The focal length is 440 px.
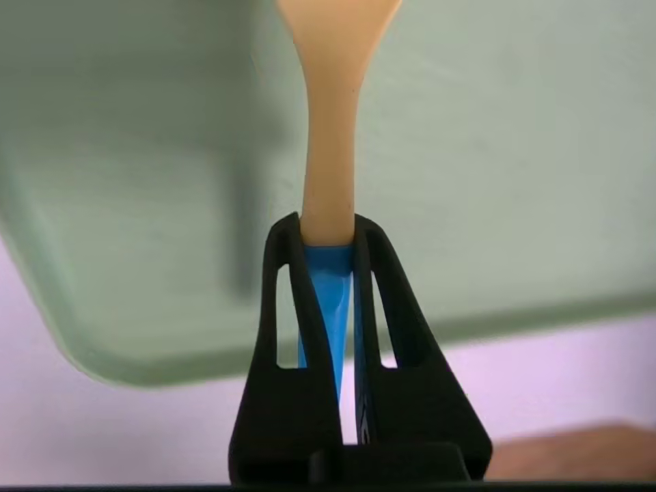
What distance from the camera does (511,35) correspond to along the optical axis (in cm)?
13.8

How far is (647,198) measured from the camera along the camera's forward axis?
7.74 inches

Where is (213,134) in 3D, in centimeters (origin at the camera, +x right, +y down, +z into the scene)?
(-3.6, -3.5, 13.4)

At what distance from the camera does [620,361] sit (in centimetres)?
28.4

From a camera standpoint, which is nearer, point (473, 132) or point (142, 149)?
point (142, 149)

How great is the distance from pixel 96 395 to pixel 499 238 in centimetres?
19.5

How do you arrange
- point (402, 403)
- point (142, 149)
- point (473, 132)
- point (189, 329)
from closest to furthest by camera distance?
point (402, 403) → point (142, 149) → point (473, 132) → point (189, 329)

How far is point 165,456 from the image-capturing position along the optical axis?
0.243 meters

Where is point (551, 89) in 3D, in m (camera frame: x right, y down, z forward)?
(0.074, -0.052, 0.153)

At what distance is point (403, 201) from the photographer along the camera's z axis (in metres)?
0.167

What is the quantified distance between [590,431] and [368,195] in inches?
11.79

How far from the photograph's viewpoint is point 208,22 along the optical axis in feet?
0.377

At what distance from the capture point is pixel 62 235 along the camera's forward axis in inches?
5.57

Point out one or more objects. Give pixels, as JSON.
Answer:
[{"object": "spoon", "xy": [328, 136]}]

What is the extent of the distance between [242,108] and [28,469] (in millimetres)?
229

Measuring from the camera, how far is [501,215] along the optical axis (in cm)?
18.3

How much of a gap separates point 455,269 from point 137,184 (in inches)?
5.29
